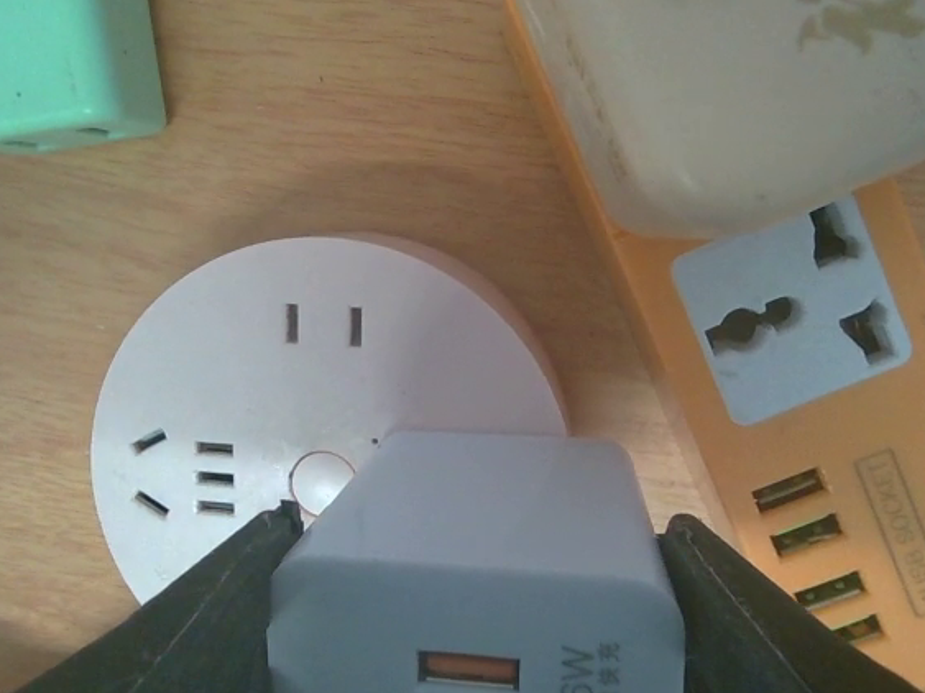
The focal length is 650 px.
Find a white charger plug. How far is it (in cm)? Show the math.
Position in the image: (482, 578)
Opposite edges: (275, 575), (666, 575)
Span in pixels = 666 − 275 = 391 px
Real span ≈ 4.6 cm
Depth = focal length × real span ÷ span in pixels = 650 × 4.6 ÷ 391 = 7.6 cm
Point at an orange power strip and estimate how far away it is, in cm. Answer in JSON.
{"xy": [861, 496], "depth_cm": 11.9}
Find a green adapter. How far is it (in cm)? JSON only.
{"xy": [55, 63], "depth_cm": 12.6}
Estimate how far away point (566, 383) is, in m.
0.152
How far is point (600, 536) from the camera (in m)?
0.083
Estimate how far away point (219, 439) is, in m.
0.131
